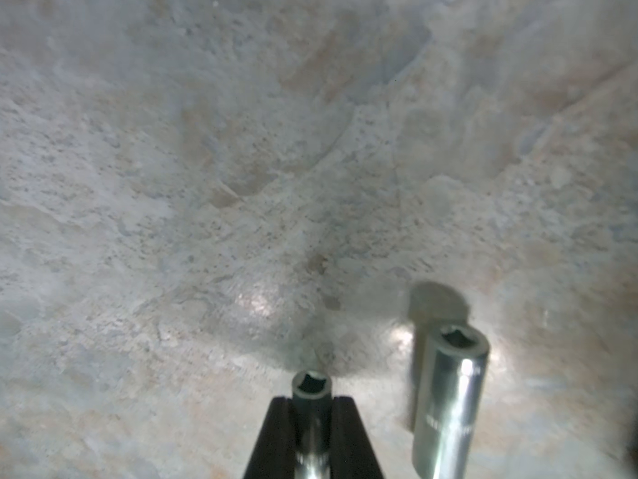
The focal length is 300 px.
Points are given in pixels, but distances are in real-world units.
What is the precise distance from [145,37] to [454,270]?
4.17 inches

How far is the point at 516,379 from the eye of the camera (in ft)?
0.326

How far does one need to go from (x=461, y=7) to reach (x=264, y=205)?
2.66 inches

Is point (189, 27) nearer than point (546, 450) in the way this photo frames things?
Yes

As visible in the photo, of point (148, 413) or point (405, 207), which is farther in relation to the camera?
point (148, 413)

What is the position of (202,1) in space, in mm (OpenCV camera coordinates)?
(-30, -57, 78)

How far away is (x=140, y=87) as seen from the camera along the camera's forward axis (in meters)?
0.086

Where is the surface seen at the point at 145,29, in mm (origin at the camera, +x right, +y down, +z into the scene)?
(-47, -53, 81)

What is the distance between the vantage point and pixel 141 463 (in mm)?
135

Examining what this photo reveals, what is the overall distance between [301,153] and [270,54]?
0.025 meters

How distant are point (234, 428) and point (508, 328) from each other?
0.346 ft

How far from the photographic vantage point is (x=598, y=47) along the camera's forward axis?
2.80 inches

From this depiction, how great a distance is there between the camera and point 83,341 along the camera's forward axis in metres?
0.117

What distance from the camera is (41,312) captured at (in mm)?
116

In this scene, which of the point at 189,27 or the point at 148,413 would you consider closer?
the point at 189,27

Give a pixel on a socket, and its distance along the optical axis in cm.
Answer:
[311, 389], 8.6 cm

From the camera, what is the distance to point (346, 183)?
0.286 feet

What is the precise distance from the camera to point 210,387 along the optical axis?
116 mm
